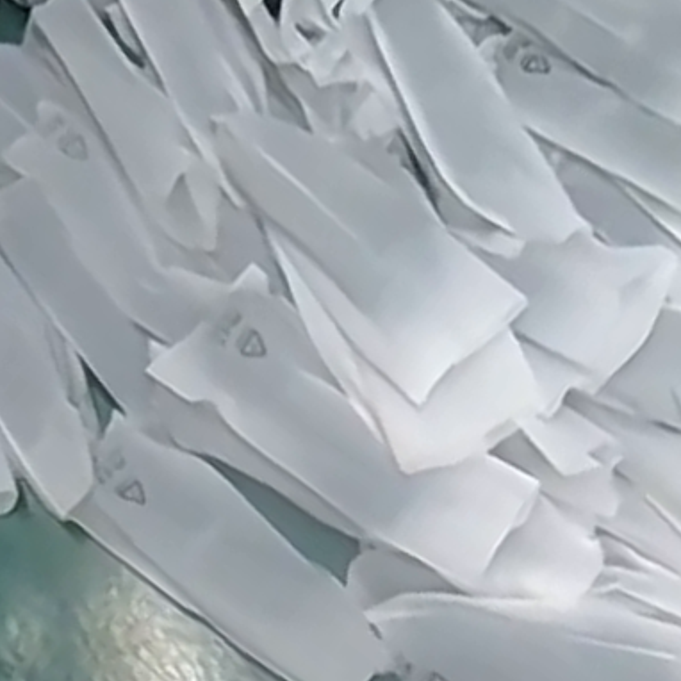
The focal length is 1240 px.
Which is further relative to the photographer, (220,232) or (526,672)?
(220,232)

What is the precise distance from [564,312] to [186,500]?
17.4 centimetres

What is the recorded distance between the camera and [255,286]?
1.706ft

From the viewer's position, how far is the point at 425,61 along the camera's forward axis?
509 millimetres

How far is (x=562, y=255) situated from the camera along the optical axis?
1.537 ft

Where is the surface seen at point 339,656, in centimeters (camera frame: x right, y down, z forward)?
(0.0, 12.8, 49.4)

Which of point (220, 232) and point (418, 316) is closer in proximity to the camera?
point (418, 316)

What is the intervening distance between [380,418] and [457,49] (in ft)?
0.50

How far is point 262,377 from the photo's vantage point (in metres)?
0.49

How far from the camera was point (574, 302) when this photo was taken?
46.0 centimetres

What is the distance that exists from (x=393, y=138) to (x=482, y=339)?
12.0 centimetres

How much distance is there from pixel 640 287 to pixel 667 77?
0.09m

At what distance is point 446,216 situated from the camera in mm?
512

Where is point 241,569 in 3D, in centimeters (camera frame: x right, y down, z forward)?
(-4.1, 9.4, 50.4)

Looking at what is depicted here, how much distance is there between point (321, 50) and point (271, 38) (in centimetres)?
2.2

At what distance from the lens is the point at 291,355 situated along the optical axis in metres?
0.49

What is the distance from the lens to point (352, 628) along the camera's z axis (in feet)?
1.62

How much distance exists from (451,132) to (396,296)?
78 mm

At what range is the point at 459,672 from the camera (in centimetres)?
48.6

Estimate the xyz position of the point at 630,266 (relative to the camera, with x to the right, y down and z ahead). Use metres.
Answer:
(0.106, -0.027, 0.459)
